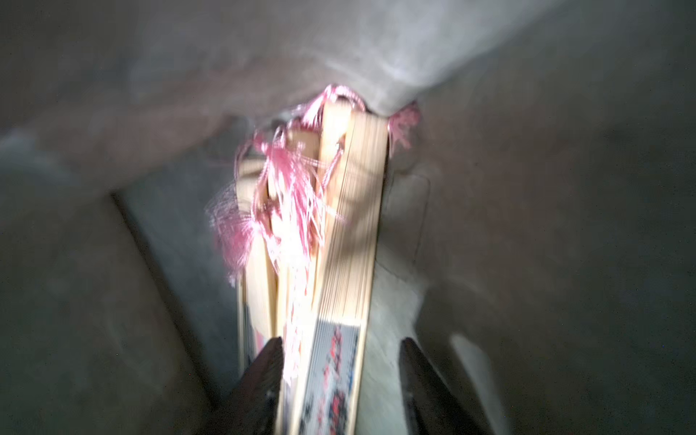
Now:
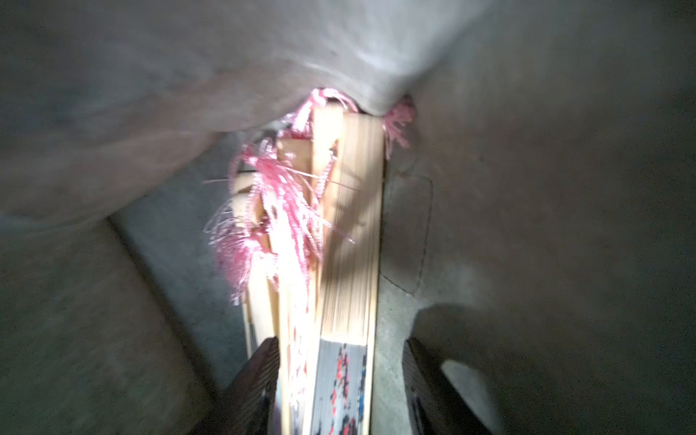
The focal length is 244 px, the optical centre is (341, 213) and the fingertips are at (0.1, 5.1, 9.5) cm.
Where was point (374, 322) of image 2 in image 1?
[367, 305]
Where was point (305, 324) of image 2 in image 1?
[303, 306]
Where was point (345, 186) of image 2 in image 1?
[349, 178]
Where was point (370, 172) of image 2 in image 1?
[374, 167]
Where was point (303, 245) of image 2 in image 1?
[307, 230]
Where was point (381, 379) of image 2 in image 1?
[371, 357]
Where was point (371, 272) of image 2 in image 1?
[368, 260]
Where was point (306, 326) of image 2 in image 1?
[303, 308]
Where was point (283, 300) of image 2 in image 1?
[282, 282]
